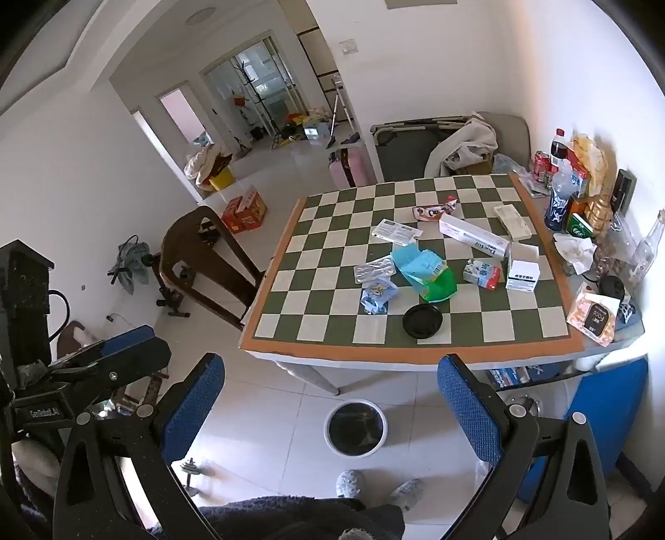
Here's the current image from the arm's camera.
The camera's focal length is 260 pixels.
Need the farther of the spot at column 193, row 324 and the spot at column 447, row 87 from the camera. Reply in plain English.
Seen from the camera, of the spot at column 193, row 324 and the spot at column 447, row 87 the further one is the spot at column 193, row 324.
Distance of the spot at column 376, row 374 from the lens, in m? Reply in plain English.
Along the camera's viewing axis, the spot at column 376, row 374 is 1.26 meters out.
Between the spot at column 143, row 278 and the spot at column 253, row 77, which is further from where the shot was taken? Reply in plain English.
Between the spot at column 253, row 77 and the spot at column 143, row 278, the greater distance from the camera belongs to the spot at column 253, row 77.
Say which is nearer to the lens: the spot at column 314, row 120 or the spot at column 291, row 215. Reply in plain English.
Checking the spot at column 314, row 120 against the spot at column 291, row 215, the one with less depth is the spot at column 291, row 215.
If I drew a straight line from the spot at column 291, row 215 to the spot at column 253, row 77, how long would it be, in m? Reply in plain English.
The straight-line distance between the spot at column 291, row 215 and the spot at column 253, row 77 is 4.36 meters.
